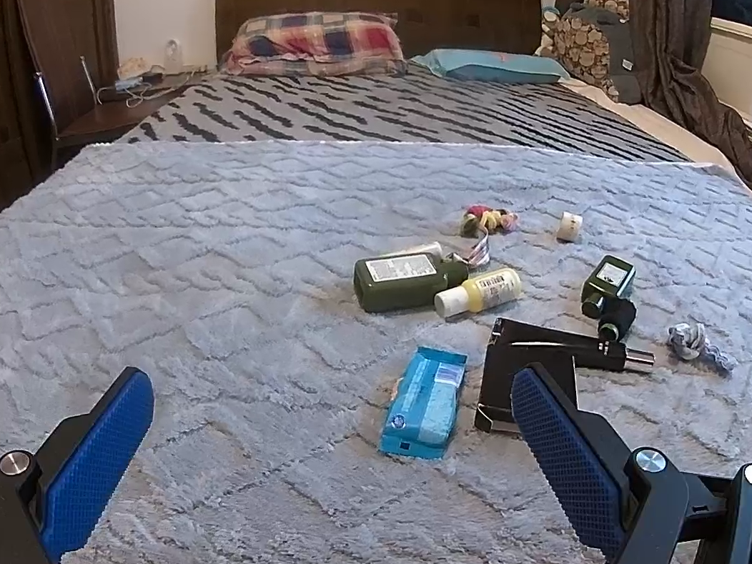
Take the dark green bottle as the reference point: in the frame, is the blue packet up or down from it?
down
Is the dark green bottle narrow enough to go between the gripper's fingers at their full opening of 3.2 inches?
Yes.
